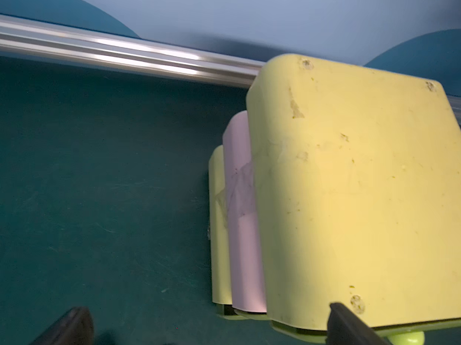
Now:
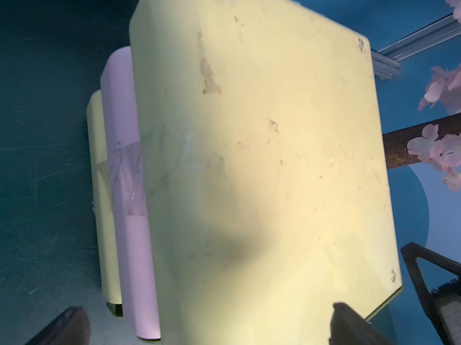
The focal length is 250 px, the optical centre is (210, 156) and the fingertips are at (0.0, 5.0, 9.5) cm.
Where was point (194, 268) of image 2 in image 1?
[290, 220]
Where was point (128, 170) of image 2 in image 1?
[242, 184]
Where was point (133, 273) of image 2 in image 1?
[243, 257]
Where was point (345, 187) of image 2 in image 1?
[424, 186]
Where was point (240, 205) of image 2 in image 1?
[321, 182]
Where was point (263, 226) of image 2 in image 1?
[340, 198]
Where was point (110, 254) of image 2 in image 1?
[222, 264]
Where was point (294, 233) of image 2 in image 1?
[368, 207]
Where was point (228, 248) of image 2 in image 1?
[313, 206]
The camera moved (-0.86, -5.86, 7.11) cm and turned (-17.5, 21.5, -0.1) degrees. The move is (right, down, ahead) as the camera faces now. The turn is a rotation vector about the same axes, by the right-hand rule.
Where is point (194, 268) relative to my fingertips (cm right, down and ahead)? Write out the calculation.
Match in image 1: (290, 220)
Lens distortion: small
With the camera's turn undone = (290, 220) rotated by (17.5, -21.5, 0.1) degrees = (192, 140)
Disparity in y = 140 - 268 = -128 px
Pixels from centre = 140 - 156 = -16 px
Depth = (focal length * move down - pixels from centre * move ahead) / disparity = (250 * (-5.86) - (-16) * 7.11) / (-128) = (-1465 - (-113.76)) / (-128) = -1351.24 / (-128) = 10.6 cm
Right of the camera ~ -0.7 cm
Down from the camera ~ 4.4 cm
Offset = (right, down, depth) - fingertips = (-0.7, 4.4, 10.6) - (0.0, 5.0, 9.5) = (-0.7, -0.6, 1.1) cm
If I closed now, would that point be between the fingertips? maybe
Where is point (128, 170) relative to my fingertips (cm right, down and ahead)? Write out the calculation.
Match in image 1: (242, 184)
Lens distortion: small
With the camera's turn undone = (242, 184) rotated by (17.5, -21.5, 0.1) degrees = (146, 106)
Disparity in y = 106 - 170 = -64 px
Pixels from centre = 106 - 156 = -50 px
Depth = (focal length * move down - pixels from centre * move ahead) / disparity = (250 * (-5.86) - (-50) * 7.11) / (-64) = (-1465 - (-355.5)) / (-64) = -1109.5 / (-64) = 17.3 cm
Right of the camera = (x - centre x) * depth / focal length = (128 - 210) * 17.3 / 250 = -5.7 cm
Down from the camera = (y - centre y) * depth / focal length = (170 - 156) * 17.3 / 250 = 1.0 cm
Offset = (right, down, depth) - fingertips = (-5.7, 1.0, 17.3) - (0.0, 5.0, 9.5) = (-5.7, -4.0, 7.8) cm
If I closed now, would that point be between the fingertips? no
